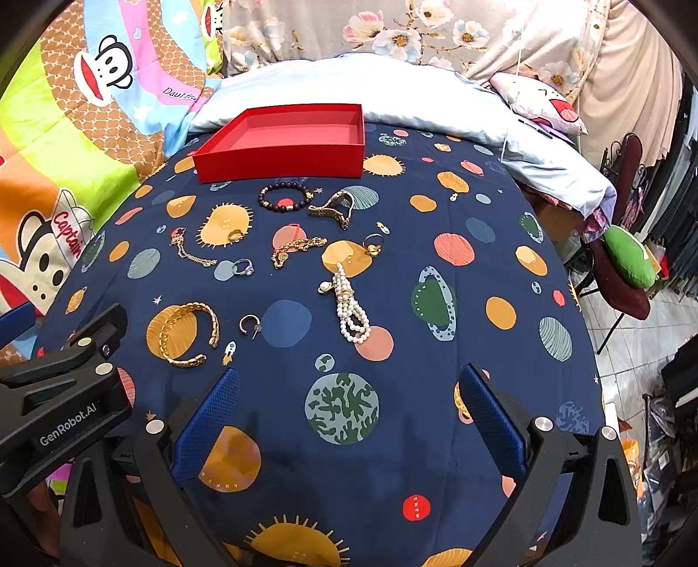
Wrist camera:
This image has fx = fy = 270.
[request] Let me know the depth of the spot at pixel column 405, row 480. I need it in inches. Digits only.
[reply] 6
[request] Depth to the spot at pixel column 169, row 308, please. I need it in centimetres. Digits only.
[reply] 21
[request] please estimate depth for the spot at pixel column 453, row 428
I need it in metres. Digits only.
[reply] 0.16
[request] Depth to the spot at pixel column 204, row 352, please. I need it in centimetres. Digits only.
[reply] 19
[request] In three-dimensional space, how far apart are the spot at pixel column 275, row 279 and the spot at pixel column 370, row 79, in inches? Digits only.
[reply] 35
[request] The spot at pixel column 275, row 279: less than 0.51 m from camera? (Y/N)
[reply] Y
